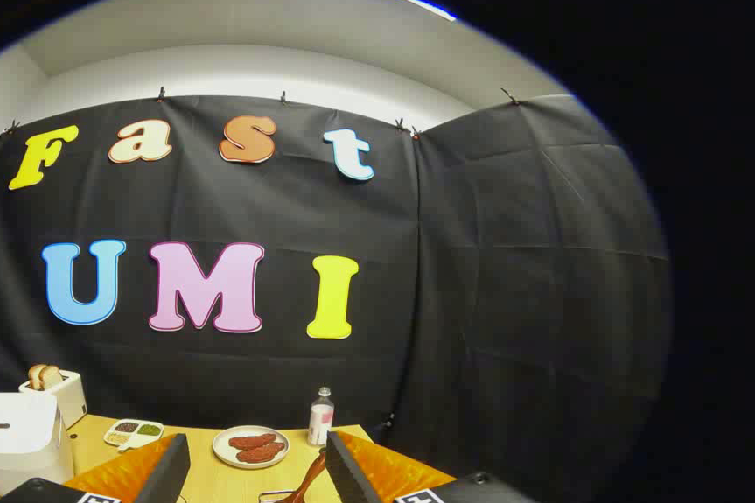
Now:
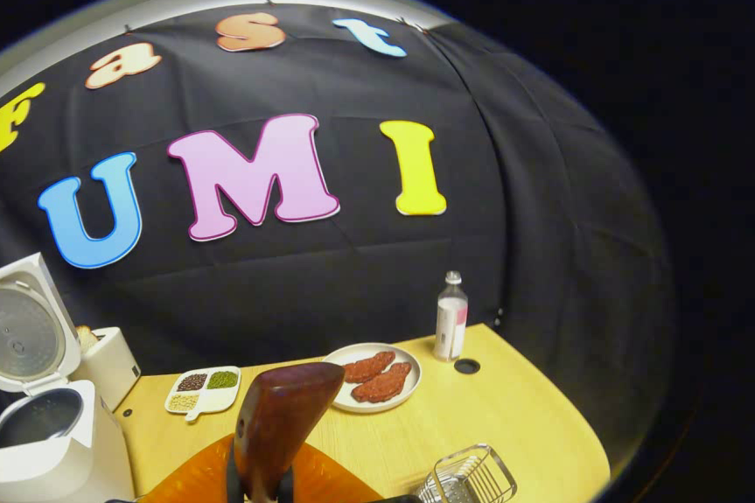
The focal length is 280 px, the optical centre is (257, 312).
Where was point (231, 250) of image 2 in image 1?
[176, 341]
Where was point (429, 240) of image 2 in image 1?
[330, 358]
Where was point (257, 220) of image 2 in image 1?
[199, 324]
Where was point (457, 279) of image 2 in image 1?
[327, 393]
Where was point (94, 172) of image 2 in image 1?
[92, 248]
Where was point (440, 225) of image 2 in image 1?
[342, 346]
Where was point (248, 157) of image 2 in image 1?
[205, 274]
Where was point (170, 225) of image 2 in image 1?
[137, 310]
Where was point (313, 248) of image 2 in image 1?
[235, 351]
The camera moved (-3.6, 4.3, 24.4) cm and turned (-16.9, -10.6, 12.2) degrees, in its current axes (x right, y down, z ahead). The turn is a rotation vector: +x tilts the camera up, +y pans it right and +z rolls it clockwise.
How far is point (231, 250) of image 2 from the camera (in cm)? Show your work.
In image 1: (176, 341)
Lens distortion: too large to triangulate
Depth by eye ≈ 64.0 cm
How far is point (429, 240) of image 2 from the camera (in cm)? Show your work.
In image 1: (330, 358)
Lens distortion: too large to triangulate
Depth by eye ≈ 61.1 cm
